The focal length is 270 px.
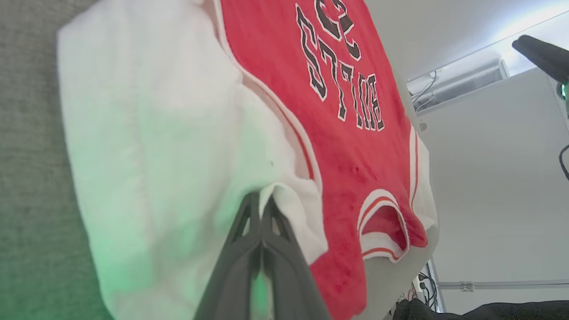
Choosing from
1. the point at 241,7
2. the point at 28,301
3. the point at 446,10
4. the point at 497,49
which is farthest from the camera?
the point at 497,49

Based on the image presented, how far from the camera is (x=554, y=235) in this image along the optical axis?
3.456ft

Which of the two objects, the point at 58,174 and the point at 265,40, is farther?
the point at 265,40

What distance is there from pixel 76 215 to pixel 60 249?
11mm

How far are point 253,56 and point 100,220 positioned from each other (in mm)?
106

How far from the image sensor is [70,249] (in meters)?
0.07

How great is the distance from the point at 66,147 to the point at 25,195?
17 mm

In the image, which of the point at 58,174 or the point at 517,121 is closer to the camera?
the point at 58,174

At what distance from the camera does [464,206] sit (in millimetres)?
1224

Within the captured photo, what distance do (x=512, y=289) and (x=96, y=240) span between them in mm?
1512

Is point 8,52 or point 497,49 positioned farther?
point 497,49

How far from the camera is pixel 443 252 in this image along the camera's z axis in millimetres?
1262

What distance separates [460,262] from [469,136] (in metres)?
0.56

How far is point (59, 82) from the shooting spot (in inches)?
3.05

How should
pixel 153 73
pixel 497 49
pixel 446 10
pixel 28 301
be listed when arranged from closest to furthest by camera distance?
pixel 28 301 < pixel 153 73 < pixel 446 10 < pixel 497 49

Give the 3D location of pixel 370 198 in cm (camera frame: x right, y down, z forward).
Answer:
(6.6, 3.0, 21.5)

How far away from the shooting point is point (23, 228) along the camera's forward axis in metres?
0.07

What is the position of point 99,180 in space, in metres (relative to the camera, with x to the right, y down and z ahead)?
(-0.059, 0.006, 0.080)

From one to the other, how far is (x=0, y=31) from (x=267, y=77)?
0.11 metres

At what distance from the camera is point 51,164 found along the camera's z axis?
74 mm

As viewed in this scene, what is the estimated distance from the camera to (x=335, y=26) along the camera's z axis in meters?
0.25

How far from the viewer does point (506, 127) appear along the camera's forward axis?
45.03 inches

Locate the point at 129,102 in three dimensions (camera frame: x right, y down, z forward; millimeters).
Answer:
(-52, -19, 84)
